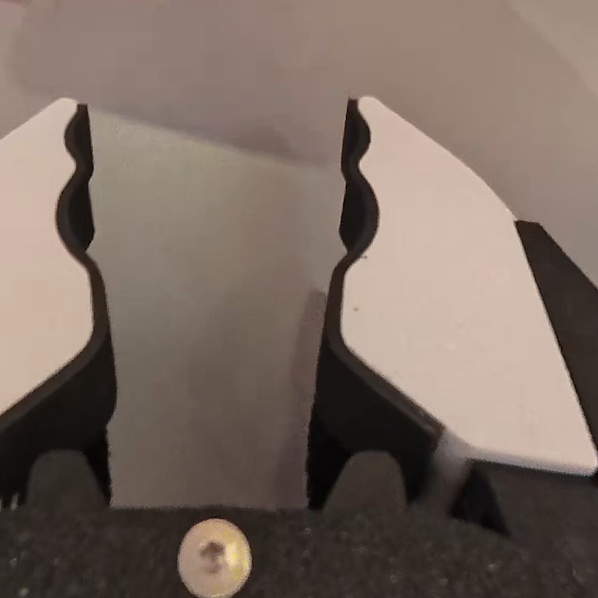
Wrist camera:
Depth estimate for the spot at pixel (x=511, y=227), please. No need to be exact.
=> roughly 4 inches
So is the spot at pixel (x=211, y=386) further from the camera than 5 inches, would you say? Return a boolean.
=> true
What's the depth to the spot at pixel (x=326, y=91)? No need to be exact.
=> roughly 8 inches
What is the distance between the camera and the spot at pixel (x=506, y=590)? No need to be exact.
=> roughly 2 inches
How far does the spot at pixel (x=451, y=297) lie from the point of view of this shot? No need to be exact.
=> roughly 3 inches
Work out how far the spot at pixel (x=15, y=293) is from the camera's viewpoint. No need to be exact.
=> roughly 3 inches
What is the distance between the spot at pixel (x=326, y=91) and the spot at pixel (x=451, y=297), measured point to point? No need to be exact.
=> roughly 6 inches
